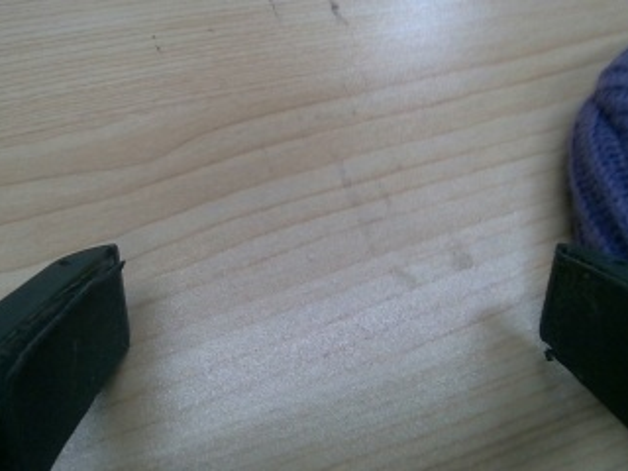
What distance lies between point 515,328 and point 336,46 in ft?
0.35

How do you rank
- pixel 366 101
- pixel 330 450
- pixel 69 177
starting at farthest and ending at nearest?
pixel 366 101 > pixel 69 177 > pixel 330 450

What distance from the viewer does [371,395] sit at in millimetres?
94

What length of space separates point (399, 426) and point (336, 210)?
0.06 metres

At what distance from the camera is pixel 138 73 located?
0.13 m

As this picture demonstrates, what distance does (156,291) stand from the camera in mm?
101

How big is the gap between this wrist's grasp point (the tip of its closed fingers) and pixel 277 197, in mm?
22

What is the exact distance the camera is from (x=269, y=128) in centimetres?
12.7

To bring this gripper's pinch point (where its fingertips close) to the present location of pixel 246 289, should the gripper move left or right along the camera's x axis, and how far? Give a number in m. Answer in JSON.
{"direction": "left", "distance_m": 0.019}

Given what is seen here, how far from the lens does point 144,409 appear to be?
0.290 feet

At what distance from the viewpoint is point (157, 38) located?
142mm

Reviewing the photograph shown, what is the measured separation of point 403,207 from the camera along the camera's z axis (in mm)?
118

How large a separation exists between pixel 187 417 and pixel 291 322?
3.0cm

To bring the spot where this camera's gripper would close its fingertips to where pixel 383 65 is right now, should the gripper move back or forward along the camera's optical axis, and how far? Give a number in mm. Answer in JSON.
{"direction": "forward", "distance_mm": 31}

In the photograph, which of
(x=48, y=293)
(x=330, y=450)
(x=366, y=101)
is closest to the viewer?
(x=48, y=293)

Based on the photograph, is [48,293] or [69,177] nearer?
[48,293]

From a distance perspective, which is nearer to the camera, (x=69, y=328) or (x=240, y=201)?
(x=69, y=328)

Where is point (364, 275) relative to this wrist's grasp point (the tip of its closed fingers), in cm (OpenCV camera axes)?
(1.0, 0.3, -0.6)

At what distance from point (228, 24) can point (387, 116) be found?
2.62 inches

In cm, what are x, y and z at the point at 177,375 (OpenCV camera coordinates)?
(-3.0, 3.1, 9.2)

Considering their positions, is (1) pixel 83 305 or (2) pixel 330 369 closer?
(1) pixel 83 305

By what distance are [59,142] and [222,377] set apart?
83 millimetres

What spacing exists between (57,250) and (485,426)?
0.11 meters

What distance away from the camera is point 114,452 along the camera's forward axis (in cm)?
8.4

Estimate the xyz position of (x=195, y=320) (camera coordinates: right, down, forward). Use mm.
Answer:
(-28, 20, 98)

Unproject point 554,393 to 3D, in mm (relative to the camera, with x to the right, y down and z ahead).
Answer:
(54, 36, 98)

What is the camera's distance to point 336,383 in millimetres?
95
